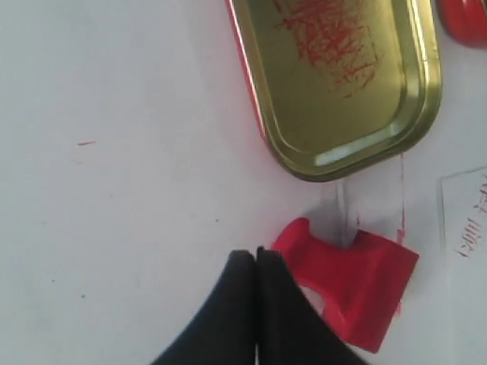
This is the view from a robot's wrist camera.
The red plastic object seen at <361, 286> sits 6.8 in from the camera.
